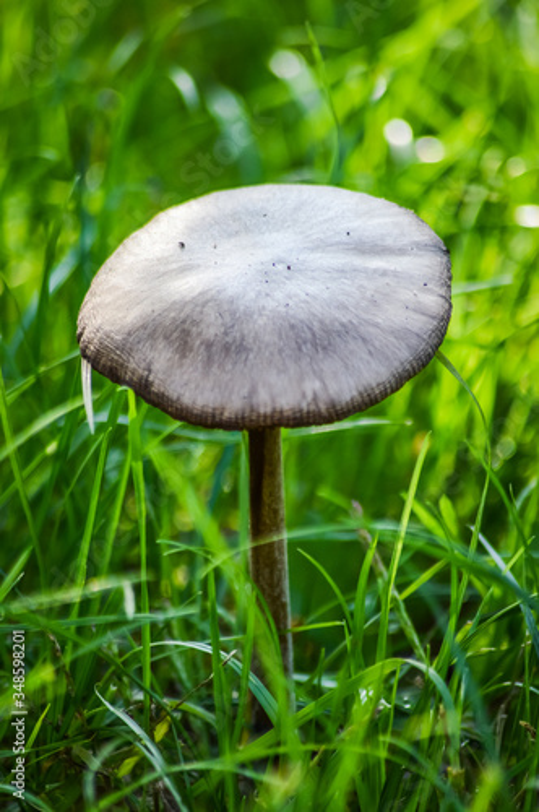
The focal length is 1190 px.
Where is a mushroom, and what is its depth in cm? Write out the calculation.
Location: (268, 327)
Opposite edges: (156, 405), (419, 220)
Size in the image = √((419 - 156)² + (405 - 220)²) = 322 px
Real size ≈ 6.5 cm
Depth = focal length × real size / size in the image = 1190 × 6.5 / 322 = 24.0 cm
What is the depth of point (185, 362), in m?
0.231
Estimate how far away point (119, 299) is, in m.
0.246
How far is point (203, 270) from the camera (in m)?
0.247
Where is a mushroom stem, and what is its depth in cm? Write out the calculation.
Location: (271, 533)
Opposite edges: (262, 429), (288, 676)
Size in the image = √((288 - 262)² + (676 - 429)²) = 248 px
Real size ≈ 5.6 cm
Depth = focal length × real size / size in the image = 1190 × 5.6 / 248 = 26.9 cm
